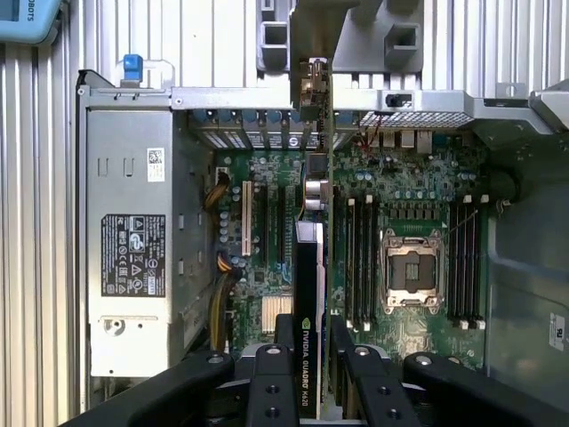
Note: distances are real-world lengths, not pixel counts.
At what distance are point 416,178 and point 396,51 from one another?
0.147m

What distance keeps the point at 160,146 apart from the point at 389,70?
0.996ft

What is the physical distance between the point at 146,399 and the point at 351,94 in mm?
240

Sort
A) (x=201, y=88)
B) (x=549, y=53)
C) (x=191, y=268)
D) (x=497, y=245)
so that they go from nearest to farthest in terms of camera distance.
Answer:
(x=201, y=88) → (x=191, y=268) → (x=497, y=245) → (x=549, y=53)

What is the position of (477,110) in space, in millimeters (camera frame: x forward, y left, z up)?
(280, -155, 86)

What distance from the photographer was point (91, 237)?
0.887 ft

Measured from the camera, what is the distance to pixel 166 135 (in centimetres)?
26.8

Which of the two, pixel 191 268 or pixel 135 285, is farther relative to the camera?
pixel 191 268

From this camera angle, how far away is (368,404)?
0.285 ft

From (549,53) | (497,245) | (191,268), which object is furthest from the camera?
(549,53)

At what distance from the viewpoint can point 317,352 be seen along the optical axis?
0.453 ft

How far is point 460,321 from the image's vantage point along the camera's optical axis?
1.324 ft

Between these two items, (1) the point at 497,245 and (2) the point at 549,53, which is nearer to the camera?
(1) the point at 497,245

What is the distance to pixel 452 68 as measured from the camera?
0.432 meters

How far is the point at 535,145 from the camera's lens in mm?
323

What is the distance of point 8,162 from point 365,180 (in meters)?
0.439

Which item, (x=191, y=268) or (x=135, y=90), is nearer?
(x=135, y=90)

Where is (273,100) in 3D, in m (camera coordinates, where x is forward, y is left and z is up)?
(0.264, 0.009, 0.088)

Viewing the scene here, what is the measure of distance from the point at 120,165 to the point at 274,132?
0.448 feet

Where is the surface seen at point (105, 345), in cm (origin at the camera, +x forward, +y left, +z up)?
(27.5, 14.2, -10.1)

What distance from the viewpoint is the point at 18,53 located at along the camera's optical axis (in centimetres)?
42.3

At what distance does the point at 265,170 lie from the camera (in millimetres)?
413

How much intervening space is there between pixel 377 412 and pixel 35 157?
1.612ft
